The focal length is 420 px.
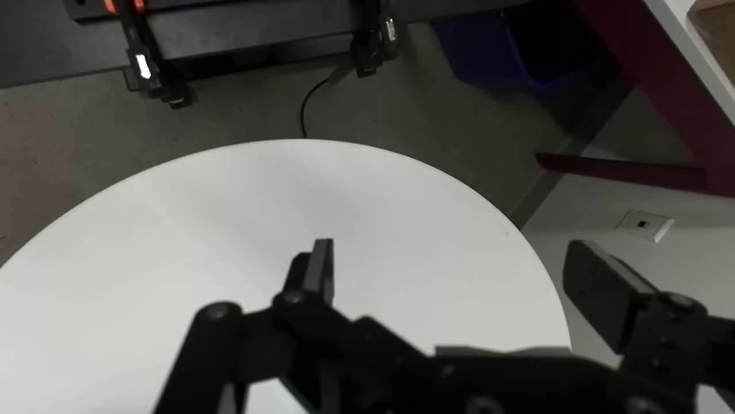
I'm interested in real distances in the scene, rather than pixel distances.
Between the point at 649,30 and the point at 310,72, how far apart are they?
838mm

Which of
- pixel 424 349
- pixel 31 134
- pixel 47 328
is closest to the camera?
pixel 47 328

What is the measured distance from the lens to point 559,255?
50.58 inches

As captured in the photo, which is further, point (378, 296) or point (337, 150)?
point (378, 296)

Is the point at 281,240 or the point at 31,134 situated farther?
the point at 31,134

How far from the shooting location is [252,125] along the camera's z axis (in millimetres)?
1227

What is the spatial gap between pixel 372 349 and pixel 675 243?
119.7 centimetres

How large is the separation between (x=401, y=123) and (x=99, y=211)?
1.031m

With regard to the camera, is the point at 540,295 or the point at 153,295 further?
the point at 540,295

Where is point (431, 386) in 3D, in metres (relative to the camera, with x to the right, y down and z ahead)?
(0.011, 0.032, 0.077)

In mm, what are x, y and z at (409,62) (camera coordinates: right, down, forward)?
(132, -467, 1352)

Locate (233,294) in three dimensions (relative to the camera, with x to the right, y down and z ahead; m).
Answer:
(-0.169, 0.107, 0.530)

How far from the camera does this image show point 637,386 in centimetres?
7.6

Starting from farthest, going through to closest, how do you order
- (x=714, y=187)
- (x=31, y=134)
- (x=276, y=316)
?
(x=31, y=134) → (x=714, y=187) → (x=276, y=316)

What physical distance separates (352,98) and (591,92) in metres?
0.912

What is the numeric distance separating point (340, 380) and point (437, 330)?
1.793 feet

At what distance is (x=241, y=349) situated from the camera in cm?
10.0

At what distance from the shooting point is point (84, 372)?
0.504 metres

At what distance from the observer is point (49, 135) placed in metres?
1.102

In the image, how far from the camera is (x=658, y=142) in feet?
4.263

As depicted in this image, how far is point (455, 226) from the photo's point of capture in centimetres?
59.1

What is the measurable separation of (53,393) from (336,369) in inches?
22.70

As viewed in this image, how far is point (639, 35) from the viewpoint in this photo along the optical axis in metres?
0.760
